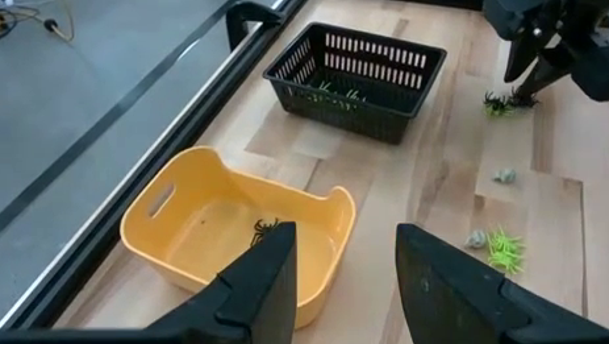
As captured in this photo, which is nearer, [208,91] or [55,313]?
[55,313]

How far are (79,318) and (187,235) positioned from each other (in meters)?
0.098

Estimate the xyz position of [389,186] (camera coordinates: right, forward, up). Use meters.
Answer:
(0.077, 0.382, -0.013)

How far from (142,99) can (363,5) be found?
1.447 metres

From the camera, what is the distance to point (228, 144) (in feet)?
1.412

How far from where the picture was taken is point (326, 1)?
0.608 metres

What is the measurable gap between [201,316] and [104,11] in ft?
8.939

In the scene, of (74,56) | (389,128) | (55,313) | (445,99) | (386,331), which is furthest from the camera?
(74,56)

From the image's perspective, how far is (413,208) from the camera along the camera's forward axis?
0.363m

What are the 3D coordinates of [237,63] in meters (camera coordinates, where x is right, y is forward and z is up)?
(-0.078, 0.498, 0.126)

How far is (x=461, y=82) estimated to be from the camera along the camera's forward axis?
472 millimetres

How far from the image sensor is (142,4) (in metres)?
2.387

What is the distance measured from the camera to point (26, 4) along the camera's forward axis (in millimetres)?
2504

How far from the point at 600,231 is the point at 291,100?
0.960 feet

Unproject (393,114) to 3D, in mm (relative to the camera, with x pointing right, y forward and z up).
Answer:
(79, 373, 51)

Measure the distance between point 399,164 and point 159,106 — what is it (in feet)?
5.113

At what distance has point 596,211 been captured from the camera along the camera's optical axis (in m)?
0.349

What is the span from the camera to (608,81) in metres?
0.321

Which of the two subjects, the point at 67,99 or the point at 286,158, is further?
the point at 67,99

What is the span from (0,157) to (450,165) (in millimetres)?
1821

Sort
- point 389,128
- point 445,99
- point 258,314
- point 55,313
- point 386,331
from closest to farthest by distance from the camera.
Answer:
point 258,314
point 386,331
point 55,313
point 389,128
point 445,99

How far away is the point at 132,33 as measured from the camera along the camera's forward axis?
7.176 ft

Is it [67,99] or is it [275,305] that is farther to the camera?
[67,99]
